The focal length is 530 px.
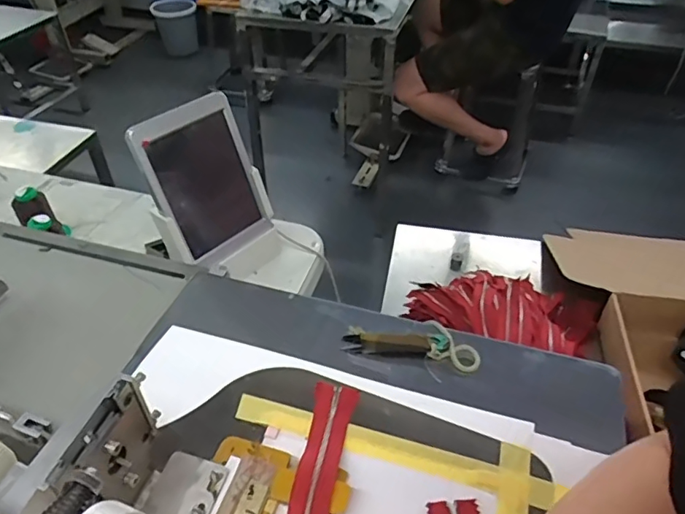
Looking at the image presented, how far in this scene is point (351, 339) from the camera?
537 mm

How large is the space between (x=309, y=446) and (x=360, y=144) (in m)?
2.070

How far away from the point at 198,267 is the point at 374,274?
1251 millimetres

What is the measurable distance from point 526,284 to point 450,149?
4.790 feet

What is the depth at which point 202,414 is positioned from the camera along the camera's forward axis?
475 millimetres

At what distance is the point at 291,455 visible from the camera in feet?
1.455

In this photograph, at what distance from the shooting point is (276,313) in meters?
0.567

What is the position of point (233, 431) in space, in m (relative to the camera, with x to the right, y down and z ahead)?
(-0.095, 0.151, 0.460)

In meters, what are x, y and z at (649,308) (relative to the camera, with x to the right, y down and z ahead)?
(0.493, 0.083, 0.849)

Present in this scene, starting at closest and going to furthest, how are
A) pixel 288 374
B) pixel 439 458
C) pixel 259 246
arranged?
pixel 439 458
pixel 288 374
pixel 259 246

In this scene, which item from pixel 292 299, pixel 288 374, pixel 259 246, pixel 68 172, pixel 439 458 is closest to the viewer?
pixel 439 458

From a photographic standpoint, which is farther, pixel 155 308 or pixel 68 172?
pixel 68 172

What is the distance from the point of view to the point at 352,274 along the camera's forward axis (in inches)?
76.82

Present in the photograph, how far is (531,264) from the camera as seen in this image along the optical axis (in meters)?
1.029

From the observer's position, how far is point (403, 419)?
1.546 ft

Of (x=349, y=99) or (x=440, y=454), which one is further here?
(x=349, y=99)

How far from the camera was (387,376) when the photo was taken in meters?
0.507

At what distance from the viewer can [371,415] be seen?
1.555 ft

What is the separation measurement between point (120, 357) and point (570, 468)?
1.444 ft

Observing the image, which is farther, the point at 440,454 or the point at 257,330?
the point at 257,330

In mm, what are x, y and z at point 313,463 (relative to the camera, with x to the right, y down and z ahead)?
(-24, 171, 437)

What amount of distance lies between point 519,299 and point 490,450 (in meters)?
0.405

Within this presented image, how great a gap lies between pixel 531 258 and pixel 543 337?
28.4 centimetres
